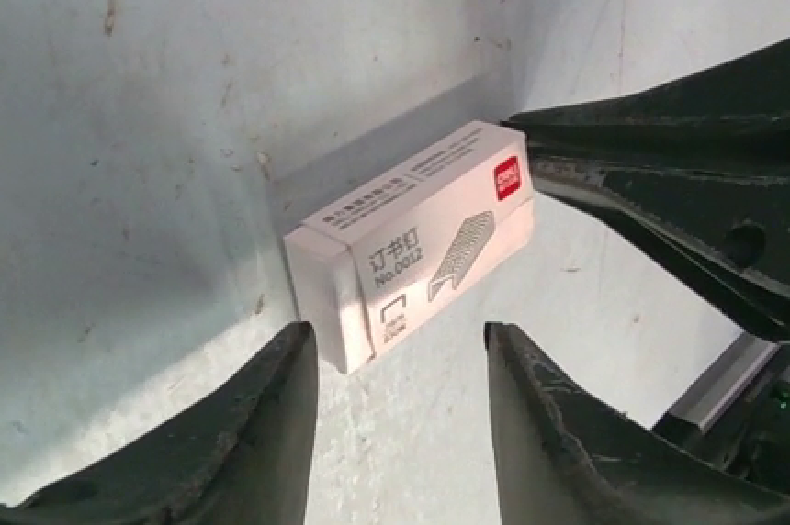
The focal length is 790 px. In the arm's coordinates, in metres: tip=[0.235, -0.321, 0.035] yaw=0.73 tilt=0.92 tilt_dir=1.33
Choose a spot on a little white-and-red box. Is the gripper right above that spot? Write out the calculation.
Little white-and-red box: at (390, 252)
Spot straight below the gripper: (361, 320)
Offset right in the picture ≈ 0.009 m
Offset up in the picture ≈ 0.013 m
Picture right, in the arm's axes = (cos(yaw), sin(yaw)) = (cos(0.73), sin(0.73)) = (0.745, 0.667)
Picture up, in the arm's axes = (-sin(yaw), cos(yaw)) = (-0.667, 0.745)
Move = offset right * picture right + offset up * picture up = 0.009 * (0.745, 0.667) + 0.013 * (-0.667, 0.745) = (-0.002, 0.016) m
Target = tip + move = (0.235, -0.321) + (-0.002, 0.016) = (0.233, -0.305) m
Distance to move = sqrt((-0.002)^2 + 0.016^2) = 0.016 m
Lined up (within 0.02 m)? 0.016 < 0.02, so yes
